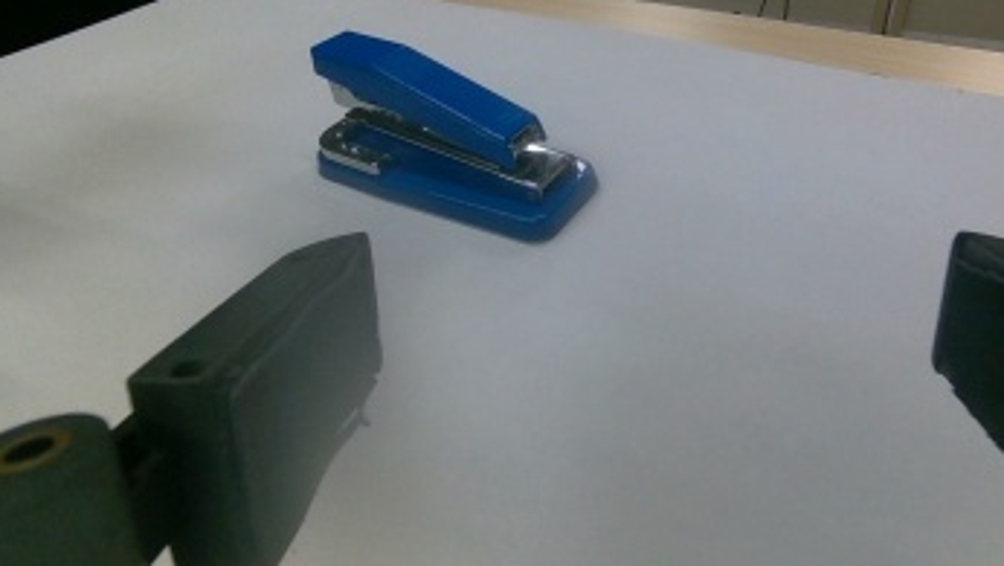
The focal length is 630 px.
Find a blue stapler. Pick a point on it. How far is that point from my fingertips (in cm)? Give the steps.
Where the fingertips would meet: at (649, 253), depth ≈ 11.2 cm
Blue stapler: at (436, 143), depth ≈ 27.1 cm
Forward = object depth − fingertip depth = 27.1 − 11.2 = 15.9 cm
Right of the fingertips ≈ -7.9 cm
Down from the fingertips ≈ -3.8 cm
Distance = √(forward² + right² + down²) = √(15.9² + (-7.9)² + (-3.8)²) = 18.2 cm
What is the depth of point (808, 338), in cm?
20.6
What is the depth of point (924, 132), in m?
0.294
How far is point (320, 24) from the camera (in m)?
0.452
